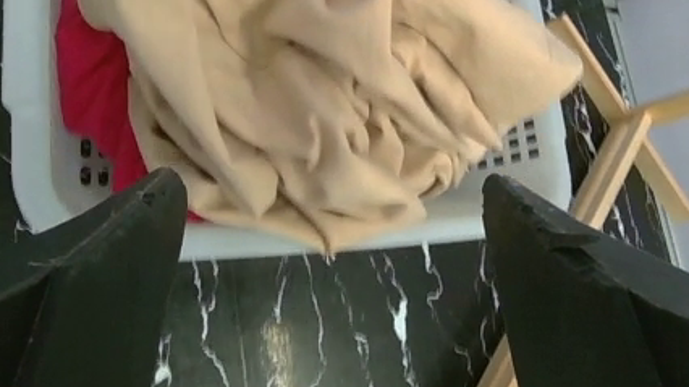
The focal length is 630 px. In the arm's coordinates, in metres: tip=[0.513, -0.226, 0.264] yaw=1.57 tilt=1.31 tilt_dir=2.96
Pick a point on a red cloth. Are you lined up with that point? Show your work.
Red cloth: at (92, 67)
Spot straight below the gripper: (76, 280)
Error right in the image ≈ -0.025 m, ignoring height (the point only appears right of the landing spot because of the viewpoint)
Error up in the image ≈ 0.093 m
Image right, in the arm's axes = (cos(yaw), sin(yaw)) = (cos(1.57), sin(1.57)) = (0.001, 1.000)
Image up, in the arm's axes = (-sin(yaw), cos(yaw)) = (-1.000, 0.001)
Move = error right * image right + error up * image up = -0.025 * (0.001, 1.000) + 0.093 * (-1.000, 0.001) = (-0.093, -0.025) m
New position = tip + move = (0.513, -0.226) + (-0.093, -0.025) = (0.420, -0.251) m
Length of the move = sqrt((-0.093)^2 + (-0.025)^2) = 0.096 m
Lined up (within 0.02 m)? 0.096 >= 0.02, so no
